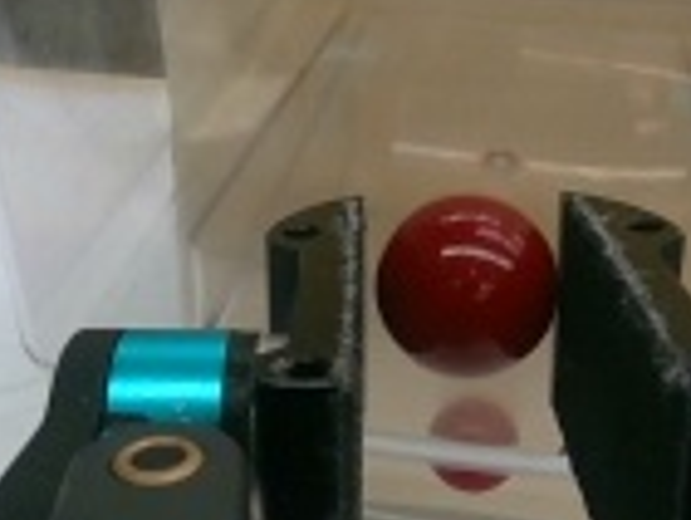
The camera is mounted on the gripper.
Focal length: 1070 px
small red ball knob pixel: (468, 282)
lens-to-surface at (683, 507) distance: 0.08 meters
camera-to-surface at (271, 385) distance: 0.08 meters
